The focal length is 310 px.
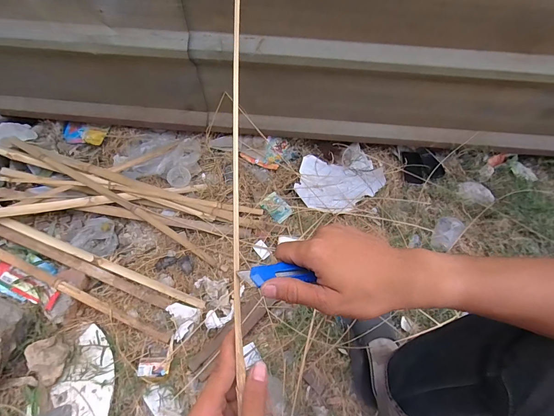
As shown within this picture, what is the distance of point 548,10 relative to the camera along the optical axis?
2.155ft

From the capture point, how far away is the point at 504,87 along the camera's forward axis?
0.818 meters

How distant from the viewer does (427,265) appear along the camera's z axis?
0.916 feet

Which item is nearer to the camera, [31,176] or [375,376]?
[375,376]

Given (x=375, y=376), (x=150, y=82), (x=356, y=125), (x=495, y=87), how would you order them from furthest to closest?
(x=356, y=125), (x=150, y=82), (x=495, y=87), (x=375, y=376)

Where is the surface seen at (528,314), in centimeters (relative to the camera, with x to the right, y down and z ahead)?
(20.9, 8.9, 25.6)

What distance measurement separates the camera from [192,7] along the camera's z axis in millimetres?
726

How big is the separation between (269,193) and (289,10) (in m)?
0.488

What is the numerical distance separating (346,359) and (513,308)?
1.841ft

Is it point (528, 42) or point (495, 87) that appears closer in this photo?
point (528, 42)

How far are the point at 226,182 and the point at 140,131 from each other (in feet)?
1.212

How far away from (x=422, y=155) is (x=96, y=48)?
1.021 meters

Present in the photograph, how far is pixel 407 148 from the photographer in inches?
41.53

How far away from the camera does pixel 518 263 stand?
277 millimetres

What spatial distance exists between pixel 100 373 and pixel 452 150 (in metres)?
1.157

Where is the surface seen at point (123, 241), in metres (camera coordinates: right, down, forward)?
(-0.431, 0.094, 0.865)

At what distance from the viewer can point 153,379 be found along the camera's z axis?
0.705 m

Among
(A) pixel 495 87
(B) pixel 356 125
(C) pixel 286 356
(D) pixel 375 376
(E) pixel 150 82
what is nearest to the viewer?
(D) pixel 375 376

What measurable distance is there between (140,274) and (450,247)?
2.789ft

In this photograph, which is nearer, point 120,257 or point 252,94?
point 120,257

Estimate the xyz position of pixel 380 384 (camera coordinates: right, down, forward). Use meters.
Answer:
(0.223, 0.380, 0.660)

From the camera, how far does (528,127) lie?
3.221 ft

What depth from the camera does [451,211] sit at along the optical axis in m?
0.942
